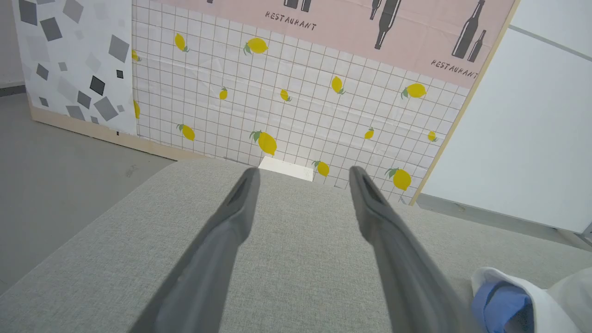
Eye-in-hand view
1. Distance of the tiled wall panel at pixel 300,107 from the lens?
35.0 inches
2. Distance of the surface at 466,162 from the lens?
43.2 inches
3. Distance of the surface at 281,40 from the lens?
31.3 inches
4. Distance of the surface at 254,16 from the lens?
30.3 inches
